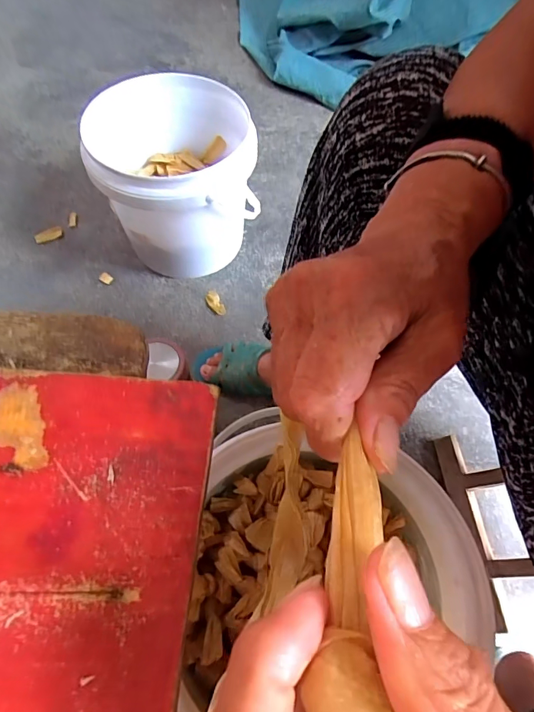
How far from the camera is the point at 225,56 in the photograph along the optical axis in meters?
1.054

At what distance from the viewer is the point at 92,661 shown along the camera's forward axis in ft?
0.435

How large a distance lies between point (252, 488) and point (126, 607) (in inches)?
11.00

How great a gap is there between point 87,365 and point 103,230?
27.21 inches

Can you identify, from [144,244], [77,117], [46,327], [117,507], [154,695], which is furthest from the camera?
[77,117]

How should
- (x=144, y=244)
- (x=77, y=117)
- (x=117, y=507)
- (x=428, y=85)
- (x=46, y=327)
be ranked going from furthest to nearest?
(x=77, y=117) > (x=144, y=244) > (x=428, y=85) > (x=46, y=327) > (x=117, y=507)

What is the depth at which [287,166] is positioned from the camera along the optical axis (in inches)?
35.34

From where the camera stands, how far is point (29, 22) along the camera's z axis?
102.2cm

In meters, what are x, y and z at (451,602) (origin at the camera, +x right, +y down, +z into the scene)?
(0.157, 0.209, 0.354)

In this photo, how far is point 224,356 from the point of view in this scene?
64.9cm

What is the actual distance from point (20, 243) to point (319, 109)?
732 mm

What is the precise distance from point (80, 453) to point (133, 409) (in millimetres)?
26

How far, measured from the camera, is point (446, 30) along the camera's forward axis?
1.030 metres

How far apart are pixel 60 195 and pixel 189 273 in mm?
309

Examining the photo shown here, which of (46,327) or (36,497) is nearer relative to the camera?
(36,497)

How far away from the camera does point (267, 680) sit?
0.083m

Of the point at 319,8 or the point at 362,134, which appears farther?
the point at 319,8

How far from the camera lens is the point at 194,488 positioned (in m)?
0.158

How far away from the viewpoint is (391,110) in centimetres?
28.6

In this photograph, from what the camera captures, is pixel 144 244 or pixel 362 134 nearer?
pixel 362 134

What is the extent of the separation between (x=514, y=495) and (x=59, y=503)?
301 millimetres

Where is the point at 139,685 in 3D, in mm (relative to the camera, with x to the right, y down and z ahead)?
(-40, 102, 130)

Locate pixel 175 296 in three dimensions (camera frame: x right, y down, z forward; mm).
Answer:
(-161, -104, 734)
